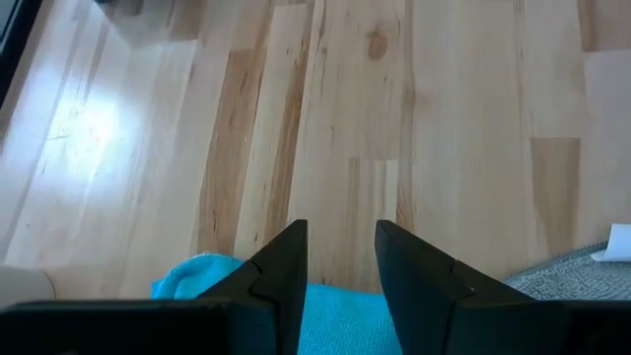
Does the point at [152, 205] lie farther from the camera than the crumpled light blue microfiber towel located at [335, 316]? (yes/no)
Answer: yes
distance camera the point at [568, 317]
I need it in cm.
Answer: 3.6
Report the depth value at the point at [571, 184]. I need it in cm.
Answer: 21.8
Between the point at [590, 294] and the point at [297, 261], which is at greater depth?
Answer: point at [590, 294]
